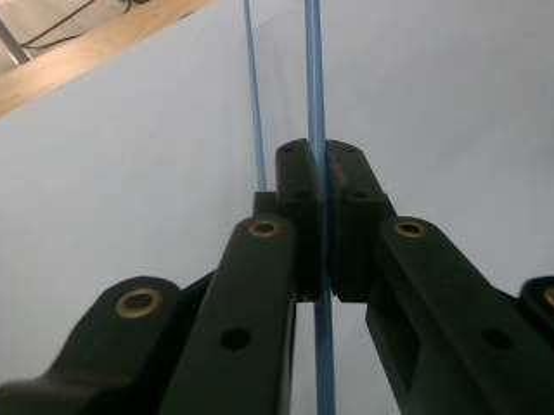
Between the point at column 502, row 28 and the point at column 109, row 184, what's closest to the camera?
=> It's the point at column 109, row 184.
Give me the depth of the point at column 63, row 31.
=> Maybe 167.1 centimeters.
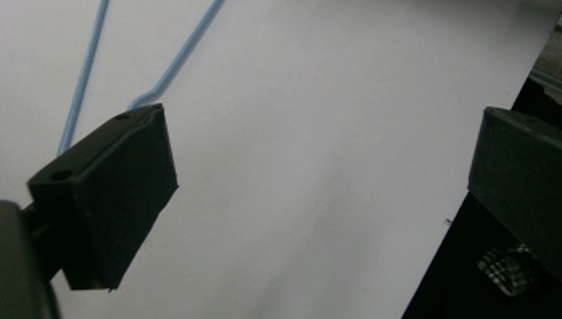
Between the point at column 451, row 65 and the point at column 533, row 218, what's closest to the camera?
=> It's the point at column 533, row 218.
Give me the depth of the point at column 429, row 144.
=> Maybe 20.4 centimeters.
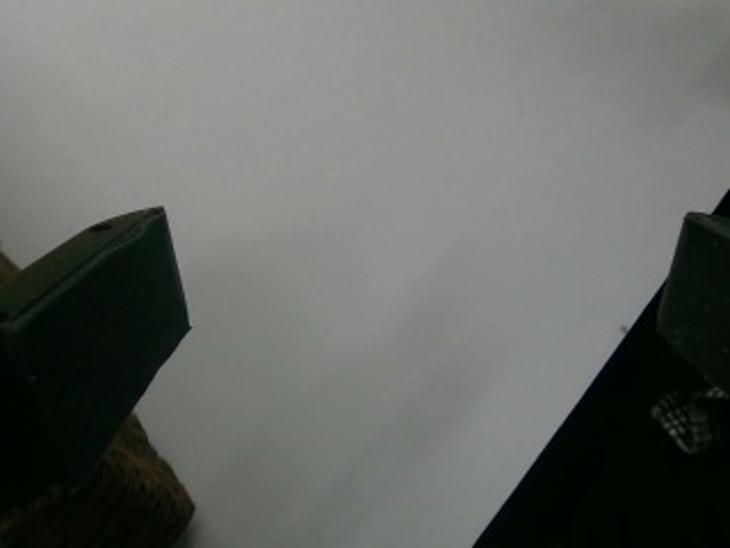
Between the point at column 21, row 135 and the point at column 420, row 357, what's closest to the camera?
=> It's the point at column 420, row 357.
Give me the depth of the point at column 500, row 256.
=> Maybe 22.3 centimeters.
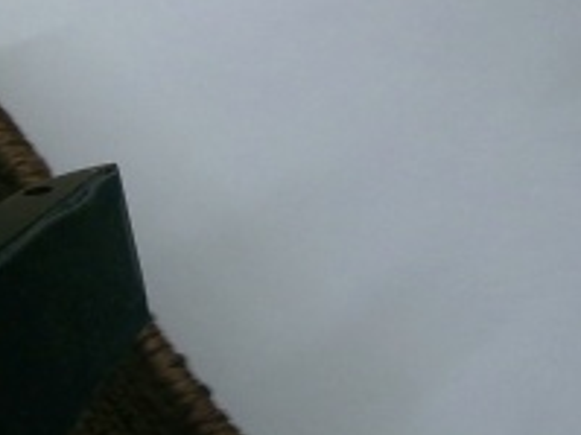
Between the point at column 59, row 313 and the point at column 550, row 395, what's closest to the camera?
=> It's the point at column 59, row 313.
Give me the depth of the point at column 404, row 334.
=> Maybe 25.5 centimeters.
